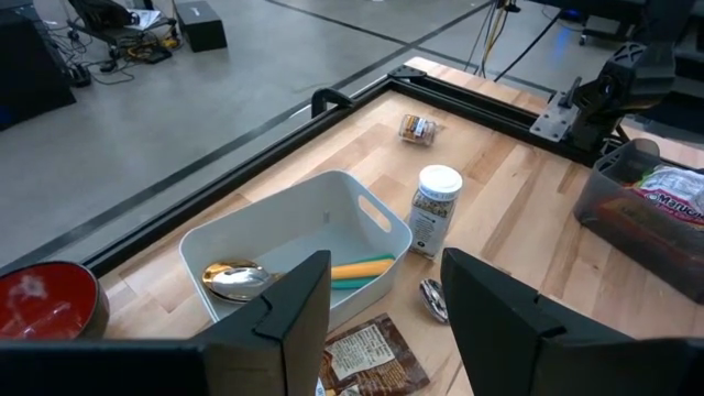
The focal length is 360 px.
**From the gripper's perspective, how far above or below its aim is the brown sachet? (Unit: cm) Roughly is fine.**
down: 20 centimetres

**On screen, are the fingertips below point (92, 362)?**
no

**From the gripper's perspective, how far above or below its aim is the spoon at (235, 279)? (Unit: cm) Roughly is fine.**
down: 14 centimetres

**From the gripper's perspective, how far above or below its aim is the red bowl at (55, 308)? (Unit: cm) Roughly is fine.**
down: 15 centimetres

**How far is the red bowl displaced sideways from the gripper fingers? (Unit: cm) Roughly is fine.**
left: 29 centimetres

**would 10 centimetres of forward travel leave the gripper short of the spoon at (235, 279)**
yes

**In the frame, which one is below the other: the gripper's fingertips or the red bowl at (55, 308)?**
the red bowl at (55, 308)

